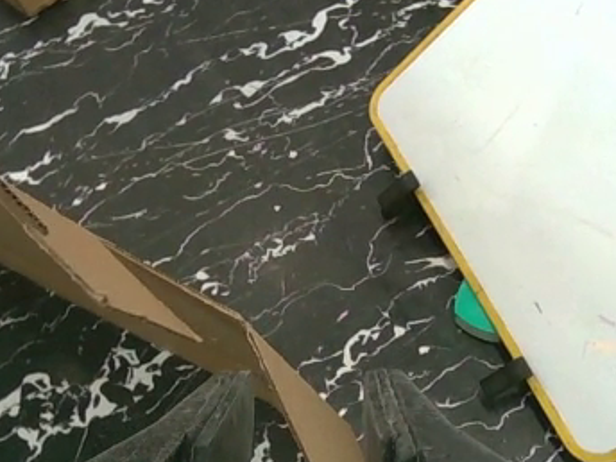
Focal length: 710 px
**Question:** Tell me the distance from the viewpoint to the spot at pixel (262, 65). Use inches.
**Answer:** 23.8 in

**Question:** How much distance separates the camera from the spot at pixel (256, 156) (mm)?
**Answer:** 553 mm

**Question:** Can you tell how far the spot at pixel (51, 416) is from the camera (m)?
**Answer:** 0.471 m

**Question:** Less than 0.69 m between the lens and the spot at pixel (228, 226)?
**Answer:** yes

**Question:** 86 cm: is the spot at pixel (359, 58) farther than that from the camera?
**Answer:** no

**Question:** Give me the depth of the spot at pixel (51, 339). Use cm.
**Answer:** 50.2 cm

